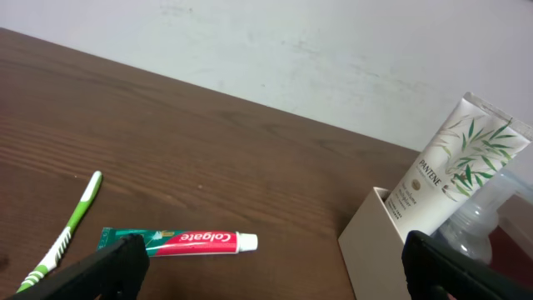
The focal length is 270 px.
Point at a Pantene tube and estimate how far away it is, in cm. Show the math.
Location: (480, 138)
Edges: (394, 221), (503, 112)
Span in pixels = sqrt((503 - 394)^2 + (221 - 112)^2) = 154 px
Physical span: about 12.5 cm
Distance from the camera = focal length * physical span / span in pixels = 270 * 12.5 / 154 = 21.9 cm
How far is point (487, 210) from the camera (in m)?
0.232
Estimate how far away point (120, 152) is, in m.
0.351
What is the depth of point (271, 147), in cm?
48.0
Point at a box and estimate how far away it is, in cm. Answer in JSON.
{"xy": [371, 242], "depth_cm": 27.3}
